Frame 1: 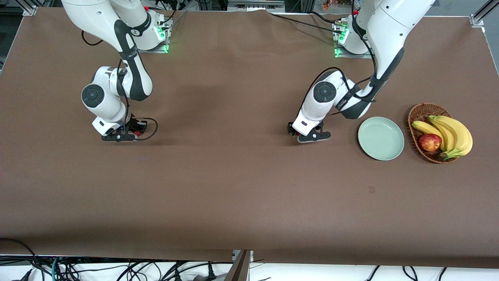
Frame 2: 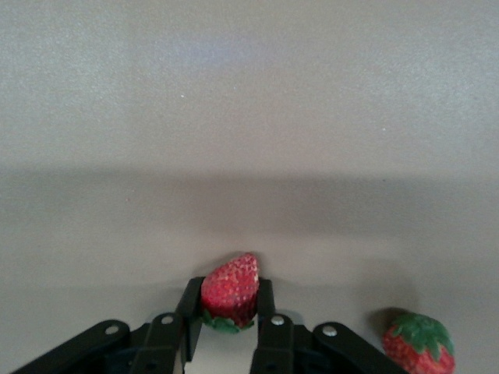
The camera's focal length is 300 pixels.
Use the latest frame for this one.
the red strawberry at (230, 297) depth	136mm
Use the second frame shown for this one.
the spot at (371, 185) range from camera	152mm
